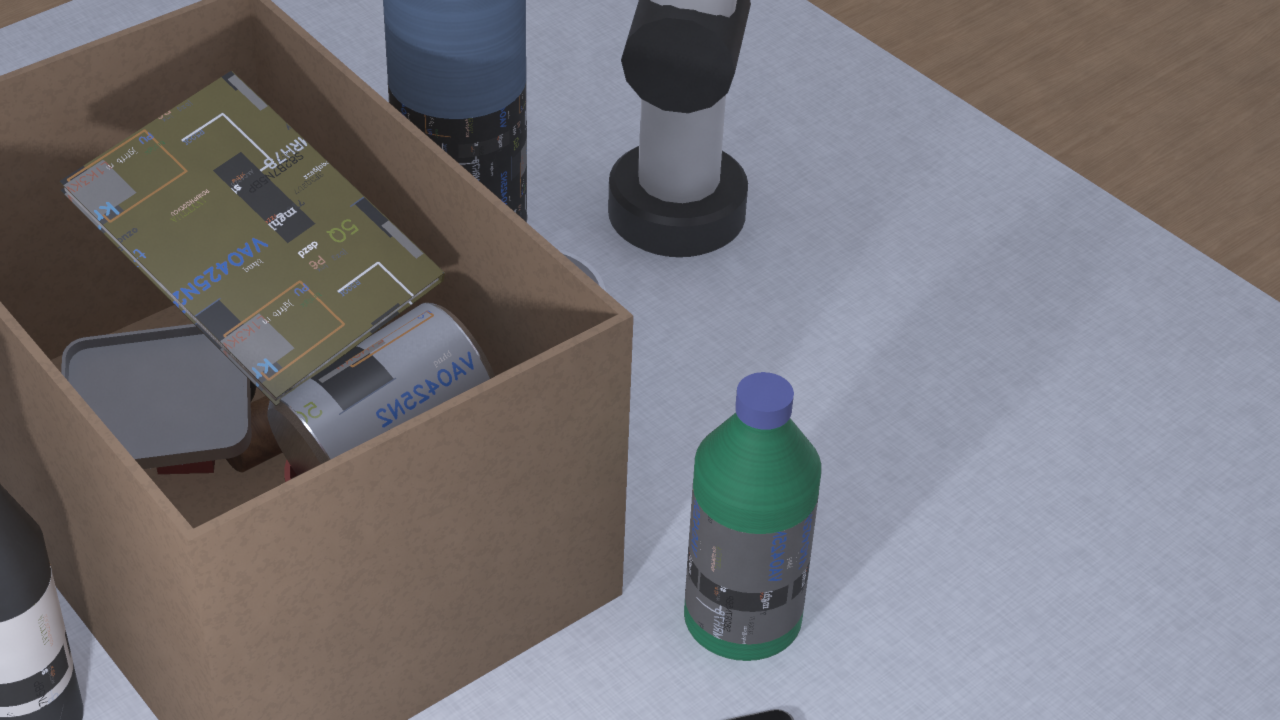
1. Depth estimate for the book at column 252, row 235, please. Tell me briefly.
Depth: 1194 millimetres.
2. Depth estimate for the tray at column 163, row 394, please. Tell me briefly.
Depth: 1301 millimetres.
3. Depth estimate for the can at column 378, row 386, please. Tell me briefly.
Depth: 1153 millimetres.
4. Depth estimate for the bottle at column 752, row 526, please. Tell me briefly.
Depth: 1145 millimetres.
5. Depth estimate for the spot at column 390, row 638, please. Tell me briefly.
Depth: 1130 millimetres.
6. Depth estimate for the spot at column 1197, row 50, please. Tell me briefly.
Depth: 2813 millimetres.
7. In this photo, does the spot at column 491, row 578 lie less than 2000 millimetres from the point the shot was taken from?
yes
